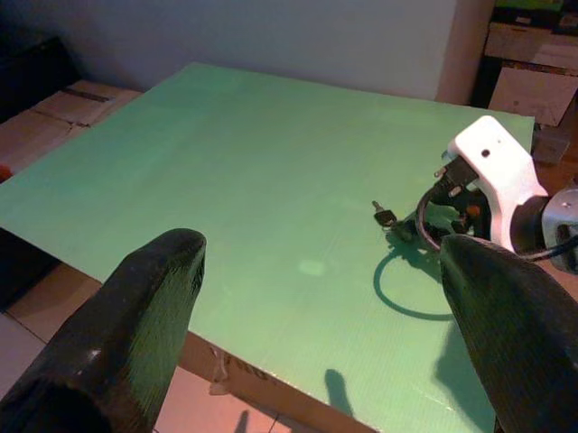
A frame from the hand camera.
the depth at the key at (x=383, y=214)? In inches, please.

15.5 inches.

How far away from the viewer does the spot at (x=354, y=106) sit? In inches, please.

21.6 inches.

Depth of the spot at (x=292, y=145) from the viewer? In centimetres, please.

49.4 centimetres.

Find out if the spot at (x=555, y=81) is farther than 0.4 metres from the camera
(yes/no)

Yes.

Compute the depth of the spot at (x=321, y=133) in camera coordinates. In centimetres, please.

50.8 centimetres.

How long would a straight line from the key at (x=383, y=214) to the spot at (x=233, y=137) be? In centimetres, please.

24.4 centimetres.

